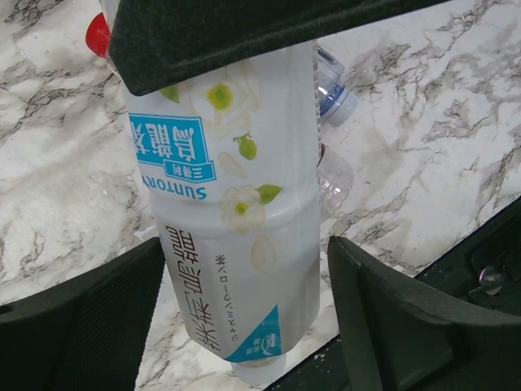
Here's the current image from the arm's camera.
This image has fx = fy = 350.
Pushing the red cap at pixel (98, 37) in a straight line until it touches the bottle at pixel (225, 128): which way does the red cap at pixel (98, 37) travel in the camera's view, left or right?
right
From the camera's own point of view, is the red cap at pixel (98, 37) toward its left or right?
left
